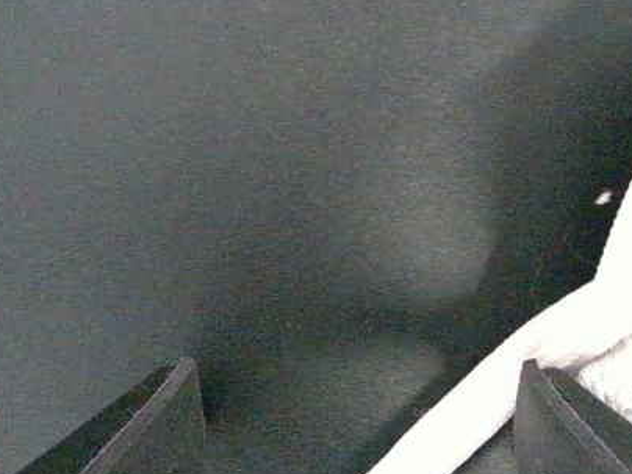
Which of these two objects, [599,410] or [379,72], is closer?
[599,410]

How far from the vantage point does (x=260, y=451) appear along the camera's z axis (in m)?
0.10

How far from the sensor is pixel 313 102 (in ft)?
0.31

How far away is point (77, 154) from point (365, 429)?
0.06m

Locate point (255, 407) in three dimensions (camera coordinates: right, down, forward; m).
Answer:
(-0.010, 0.027, 0.102)

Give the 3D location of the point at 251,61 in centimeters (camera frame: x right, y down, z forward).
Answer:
(-1.0, -2.7, 9.5)

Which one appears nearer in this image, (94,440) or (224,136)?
(94,440)

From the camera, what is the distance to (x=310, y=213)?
0.10m

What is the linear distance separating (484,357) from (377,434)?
0.02m

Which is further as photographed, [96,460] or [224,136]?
[224,136]

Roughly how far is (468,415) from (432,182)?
0.04 metres

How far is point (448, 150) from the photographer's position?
0.10 metres

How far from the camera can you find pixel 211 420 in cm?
10.2

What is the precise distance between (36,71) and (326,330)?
0.06 meters

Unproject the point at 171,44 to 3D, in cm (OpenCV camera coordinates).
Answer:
(-2.2, -3.0, 9.4)

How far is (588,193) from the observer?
0.320ft

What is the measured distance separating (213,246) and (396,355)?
0.113 feet

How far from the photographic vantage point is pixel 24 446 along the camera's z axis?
10.2 centimetres

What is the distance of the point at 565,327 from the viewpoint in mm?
88

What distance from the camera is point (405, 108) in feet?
0.31

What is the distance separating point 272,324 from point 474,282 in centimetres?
3.3
